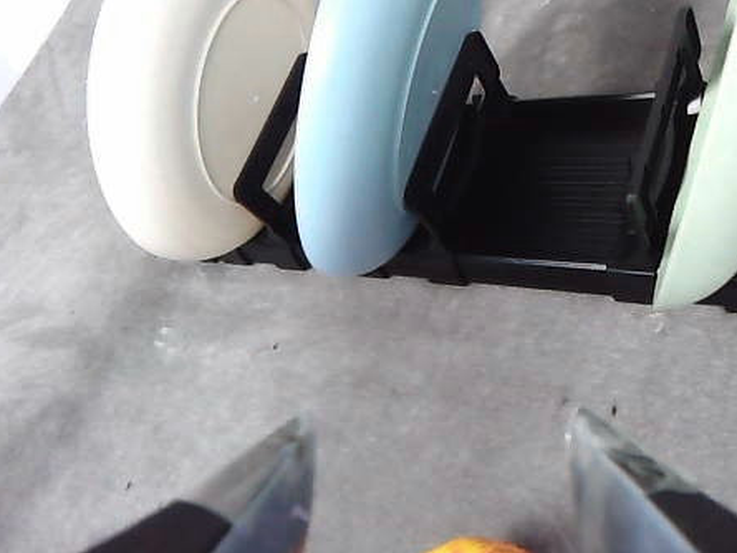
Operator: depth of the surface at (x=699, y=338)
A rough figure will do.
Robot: 32 centimetres
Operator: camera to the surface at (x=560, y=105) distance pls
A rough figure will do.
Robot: 40 centimetres
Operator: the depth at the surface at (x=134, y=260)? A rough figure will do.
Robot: 59 centimetres
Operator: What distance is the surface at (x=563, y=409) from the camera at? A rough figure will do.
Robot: 34 centimetres
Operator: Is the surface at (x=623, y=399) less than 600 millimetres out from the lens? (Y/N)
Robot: Y
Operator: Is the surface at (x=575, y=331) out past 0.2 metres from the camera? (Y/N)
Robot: Y
